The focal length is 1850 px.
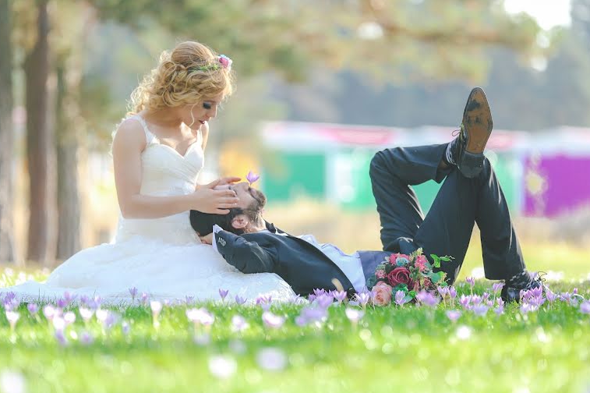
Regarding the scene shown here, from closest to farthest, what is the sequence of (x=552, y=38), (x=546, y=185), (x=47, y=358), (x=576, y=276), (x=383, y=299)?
1. (x=47, y=358)
2. (x=383, y=299)
3. (x=576, y=276)
4. (x=552, y=38)
5. (x=546, y=185)

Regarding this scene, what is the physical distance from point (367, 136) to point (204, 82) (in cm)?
6054

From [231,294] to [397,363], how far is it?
159 inches

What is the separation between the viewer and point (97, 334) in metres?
6.59

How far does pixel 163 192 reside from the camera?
10743 millimetres

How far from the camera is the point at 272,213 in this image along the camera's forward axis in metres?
41.2

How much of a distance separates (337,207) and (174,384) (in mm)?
36675

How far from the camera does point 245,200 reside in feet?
33.4

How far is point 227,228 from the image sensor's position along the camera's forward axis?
10.3 meters

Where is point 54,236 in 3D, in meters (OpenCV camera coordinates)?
(-3.54, 0.59, 27.27)

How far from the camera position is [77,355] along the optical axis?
225 inches

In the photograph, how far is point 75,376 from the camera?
5011 millimetres

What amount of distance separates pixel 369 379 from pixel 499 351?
0.97 meters

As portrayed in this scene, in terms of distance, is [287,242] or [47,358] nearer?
[47,358]

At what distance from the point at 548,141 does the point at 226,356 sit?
5994 centimetres

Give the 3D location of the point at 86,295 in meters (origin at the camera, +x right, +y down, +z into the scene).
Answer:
(-1.09, 0.51, 9.67)

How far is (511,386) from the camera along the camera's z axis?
4.93 m

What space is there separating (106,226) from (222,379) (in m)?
36.4

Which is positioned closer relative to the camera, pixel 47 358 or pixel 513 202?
pixel 47 358

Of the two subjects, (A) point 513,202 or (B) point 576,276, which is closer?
(B) point 576,276

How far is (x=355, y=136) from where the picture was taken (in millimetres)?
70728

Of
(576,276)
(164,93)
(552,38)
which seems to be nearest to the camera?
(164,93)

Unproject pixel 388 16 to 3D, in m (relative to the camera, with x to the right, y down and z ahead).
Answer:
(1.61, -3.09, 31.80)
